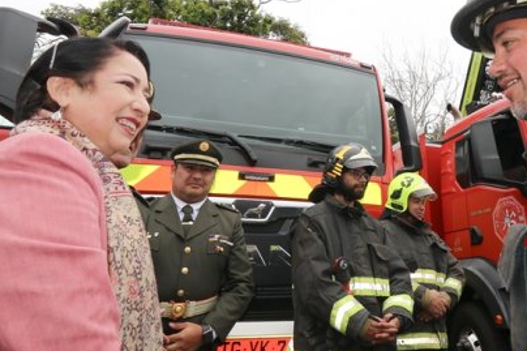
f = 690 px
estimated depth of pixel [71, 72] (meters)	1.9
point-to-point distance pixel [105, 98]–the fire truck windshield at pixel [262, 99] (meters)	2.4
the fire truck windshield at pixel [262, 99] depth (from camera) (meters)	4.3
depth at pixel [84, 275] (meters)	1.4
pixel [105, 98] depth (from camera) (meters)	1.9
